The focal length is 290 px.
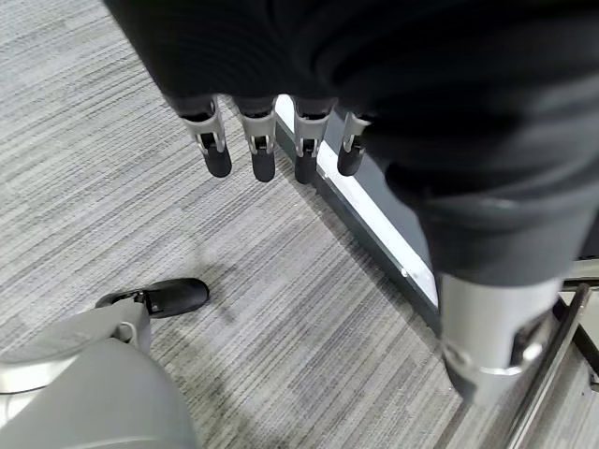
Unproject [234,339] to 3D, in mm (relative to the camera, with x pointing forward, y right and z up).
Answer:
(592, -144, -198)

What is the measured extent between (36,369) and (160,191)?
426mm

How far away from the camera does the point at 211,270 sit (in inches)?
23.63

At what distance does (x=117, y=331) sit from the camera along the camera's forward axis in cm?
28.4

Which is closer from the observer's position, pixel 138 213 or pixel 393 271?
pixel 138 213

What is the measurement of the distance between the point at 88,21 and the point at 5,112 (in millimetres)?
252

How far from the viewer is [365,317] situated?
69.8cm

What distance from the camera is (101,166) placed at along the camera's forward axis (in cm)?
56.9

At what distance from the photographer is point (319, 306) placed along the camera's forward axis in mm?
664

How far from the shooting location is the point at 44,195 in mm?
532

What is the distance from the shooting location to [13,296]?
49.3 centimetres

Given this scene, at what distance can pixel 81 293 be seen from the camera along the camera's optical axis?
1.726 feet

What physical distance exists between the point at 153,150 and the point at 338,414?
2.235 feet

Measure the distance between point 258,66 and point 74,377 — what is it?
222mm

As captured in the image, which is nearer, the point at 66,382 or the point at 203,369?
the point at 66,382

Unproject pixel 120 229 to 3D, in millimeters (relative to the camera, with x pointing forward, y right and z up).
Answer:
(561, -353, 22)

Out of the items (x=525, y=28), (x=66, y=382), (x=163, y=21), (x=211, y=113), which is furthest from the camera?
(x=66, y=382)

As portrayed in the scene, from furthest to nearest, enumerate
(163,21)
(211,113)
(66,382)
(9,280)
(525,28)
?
1. (9,280)
2. (66,382)
3. (211,113)
4. (163,21)
5. (525,28)

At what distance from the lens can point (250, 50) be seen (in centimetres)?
5.9

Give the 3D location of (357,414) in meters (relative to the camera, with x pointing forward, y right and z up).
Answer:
(0.650, 0.116, -0.385)

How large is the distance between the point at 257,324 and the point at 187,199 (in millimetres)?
297

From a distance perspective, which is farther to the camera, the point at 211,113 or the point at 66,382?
the point at 66,382

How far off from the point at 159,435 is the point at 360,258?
61.4 cm
